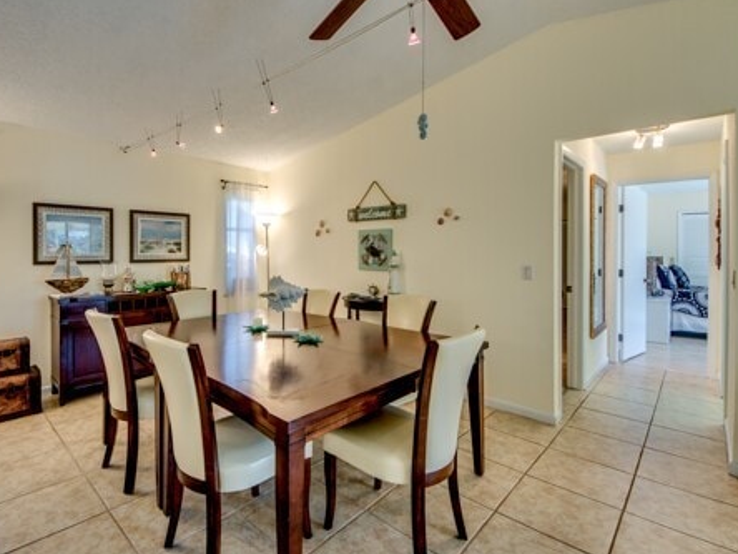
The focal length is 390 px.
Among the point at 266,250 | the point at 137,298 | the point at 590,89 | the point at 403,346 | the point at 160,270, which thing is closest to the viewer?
the point at 403,346

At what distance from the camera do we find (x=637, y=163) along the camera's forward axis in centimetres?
461

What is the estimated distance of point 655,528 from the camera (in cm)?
212

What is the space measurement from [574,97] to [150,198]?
396cm

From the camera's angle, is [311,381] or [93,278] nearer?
[311,381]

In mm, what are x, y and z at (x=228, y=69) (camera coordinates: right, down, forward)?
(-1034, -1521, 2688)

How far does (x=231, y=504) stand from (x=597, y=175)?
14.4ft

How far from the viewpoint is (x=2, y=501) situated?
6.17 feet

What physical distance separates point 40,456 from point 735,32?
16.0 feet

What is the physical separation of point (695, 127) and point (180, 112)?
14.5ft

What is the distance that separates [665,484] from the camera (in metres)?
2.50

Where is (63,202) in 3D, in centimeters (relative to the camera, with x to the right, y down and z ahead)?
(-285, -70, 329)

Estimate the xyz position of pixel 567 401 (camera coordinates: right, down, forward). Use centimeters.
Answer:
(166, 105, 369)

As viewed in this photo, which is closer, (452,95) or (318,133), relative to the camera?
(452,95)

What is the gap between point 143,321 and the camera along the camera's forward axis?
3510 millimetres

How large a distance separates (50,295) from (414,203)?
3.48 metres

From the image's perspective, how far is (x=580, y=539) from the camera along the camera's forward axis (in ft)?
6.54

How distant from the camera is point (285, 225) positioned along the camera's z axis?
500cm

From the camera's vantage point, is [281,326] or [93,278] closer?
[281,326]

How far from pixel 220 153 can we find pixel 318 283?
1898 millimetres

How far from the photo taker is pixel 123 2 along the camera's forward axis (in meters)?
1.87

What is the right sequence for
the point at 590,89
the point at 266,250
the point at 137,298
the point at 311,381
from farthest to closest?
the point at 266,250 > the point at 137,298 > the point at 590,89 > the point at 311,381

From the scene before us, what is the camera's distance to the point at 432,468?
1685 millimetres
